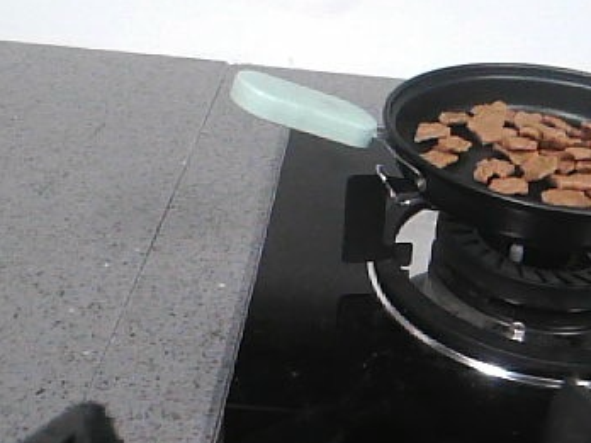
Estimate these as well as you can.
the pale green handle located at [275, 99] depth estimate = 33.3 cm
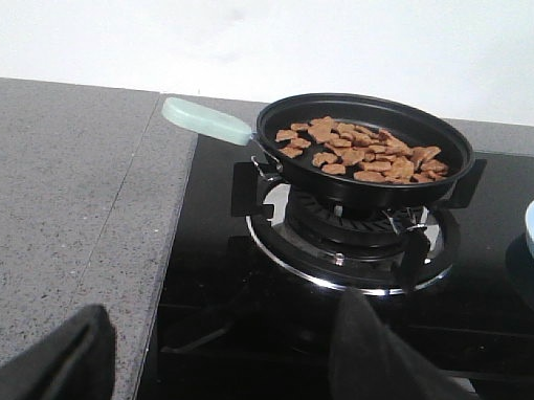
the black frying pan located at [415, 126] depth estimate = 44.7 cm
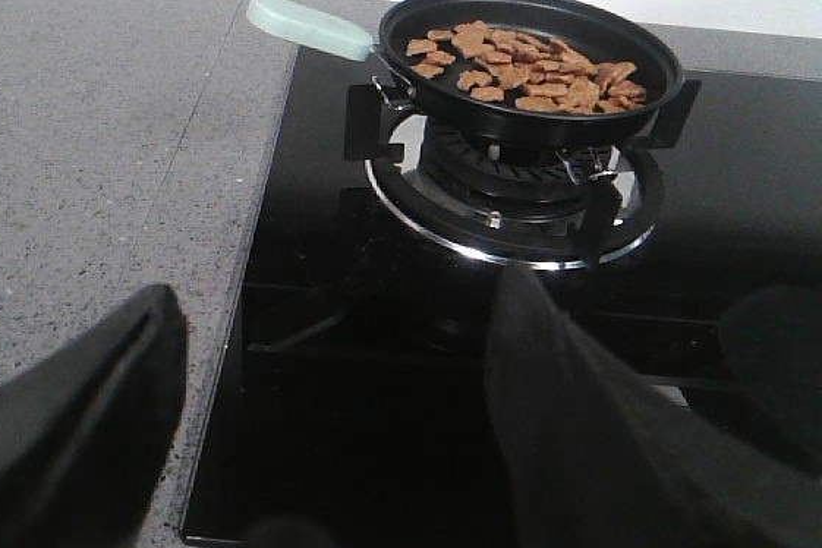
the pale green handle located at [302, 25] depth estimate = 33.5 cm
